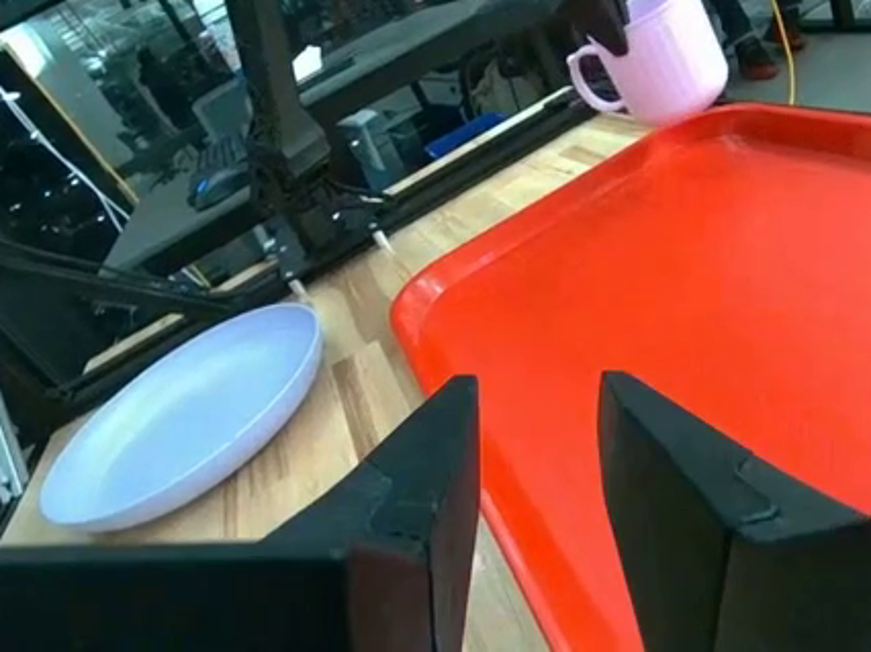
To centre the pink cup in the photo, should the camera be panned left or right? right
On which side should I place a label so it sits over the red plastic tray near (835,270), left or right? right
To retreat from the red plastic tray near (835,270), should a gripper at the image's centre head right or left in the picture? left
